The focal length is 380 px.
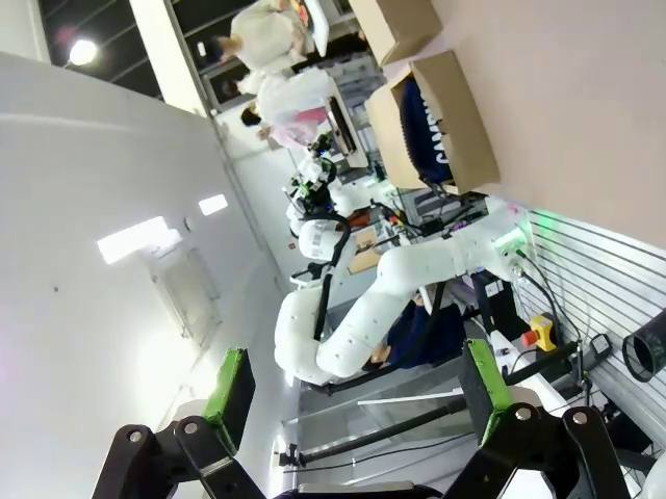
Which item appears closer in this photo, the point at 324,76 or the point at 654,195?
the point at 654,195

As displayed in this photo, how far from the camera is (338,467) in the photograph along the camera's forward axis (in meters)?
3.212

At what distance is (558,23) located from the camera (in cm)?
29.1

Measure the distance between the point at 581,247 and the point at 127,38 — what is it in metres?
5.987

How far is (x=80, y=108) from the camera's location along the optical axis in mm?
2272

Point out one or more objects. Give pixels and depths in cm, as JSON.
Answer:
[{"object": "box", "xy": [458, 115], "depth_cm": 58.6}]

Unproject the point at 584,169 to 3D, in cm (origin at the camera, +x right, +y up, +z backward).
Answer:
(29.6, 10.3, -37.2)

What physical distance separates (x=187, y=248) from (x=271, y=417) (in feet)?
6.058

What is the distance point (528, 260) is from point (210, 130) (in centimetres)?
544.5

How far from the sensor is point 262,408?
349.3 centimetres

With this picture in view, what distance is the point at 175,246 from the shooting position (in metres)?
3.114

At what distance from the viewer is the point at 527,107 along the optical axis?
435mm

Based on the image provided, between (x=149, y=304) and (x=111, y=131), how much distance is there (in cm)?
149.1

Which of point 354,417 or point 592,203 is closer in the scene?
point 592,203

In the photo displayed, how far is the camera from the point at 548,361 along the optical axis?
0.604 m

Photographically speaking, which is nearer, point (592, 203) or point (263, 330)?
point (592, 203)

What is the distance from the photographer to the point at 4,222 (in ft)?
4.425

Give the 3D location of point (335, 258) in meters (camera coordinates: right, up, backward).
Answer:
(0.007, -0.003, -1.131)
